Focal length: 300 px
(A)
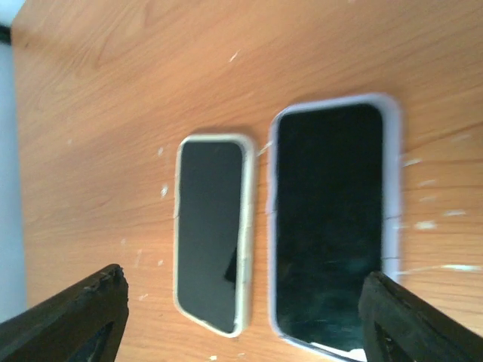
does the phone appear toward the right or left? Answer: right
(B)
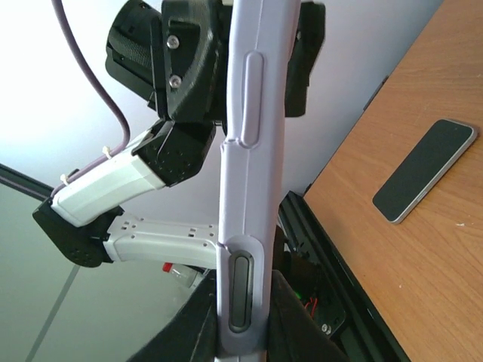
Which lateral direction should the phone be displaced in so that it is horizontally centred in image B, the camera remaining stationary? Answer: left
